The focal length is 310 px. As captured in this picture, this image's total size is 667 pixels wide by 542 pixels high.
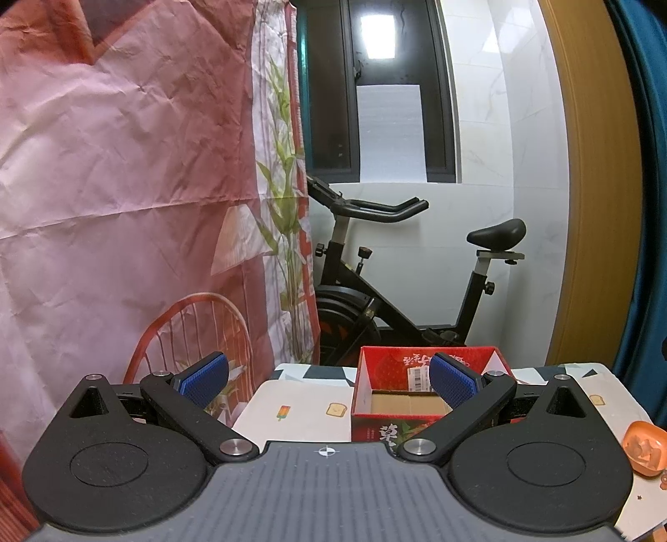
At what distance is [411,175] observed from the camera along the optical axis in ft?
4.63

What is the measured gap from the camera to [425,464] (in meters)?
0.05

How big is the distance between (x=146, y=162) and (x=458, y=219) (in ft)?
4.21

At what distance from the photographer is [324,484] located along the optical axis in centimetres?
4.8

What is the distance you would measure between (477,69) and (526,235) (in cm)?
80.6

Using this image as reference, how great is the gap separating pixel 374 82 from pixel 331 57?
0.29 meters

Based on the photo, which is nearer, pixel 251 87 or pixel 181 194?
pixel 181 194

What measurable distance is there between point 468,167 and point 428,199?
0.25 meters

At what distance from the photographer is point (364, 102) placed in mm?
1374

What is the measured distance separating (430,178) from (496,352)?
1.04 meters

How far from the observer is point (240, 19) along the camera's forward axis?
47.1 cm

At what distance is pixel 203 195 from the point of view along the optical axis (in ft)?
1.53

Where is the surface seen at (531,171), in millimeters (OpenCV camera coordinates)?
(813, -437, 992)

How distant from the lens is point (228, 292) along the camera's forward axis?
56.4 cm

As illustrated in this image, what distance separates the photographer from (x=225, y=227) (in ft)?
1.79

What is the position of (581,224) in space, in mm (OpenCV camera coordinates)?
(741, -165, 674)

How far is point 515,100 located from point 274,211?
45.77 inches

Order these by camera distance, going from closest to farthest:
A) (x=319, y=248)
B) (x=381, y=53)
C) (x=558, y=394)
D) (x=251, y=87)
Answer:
(x=558, y=394) < (x=251, y=87) < (x=319, y=248) < (x=381, y=53)

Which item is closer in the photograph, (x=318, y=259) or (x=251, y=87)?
(x=251, y=87)

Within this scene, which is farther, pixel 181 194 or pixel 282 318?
pixel 282 318

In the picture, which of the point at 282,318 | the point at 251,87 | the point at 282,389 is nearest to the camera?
the point at 251,87

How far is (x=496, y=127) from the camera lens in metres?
1.14

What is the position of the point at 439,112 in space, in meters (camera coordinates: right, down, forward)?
(0.550, -0.831, 1.307)
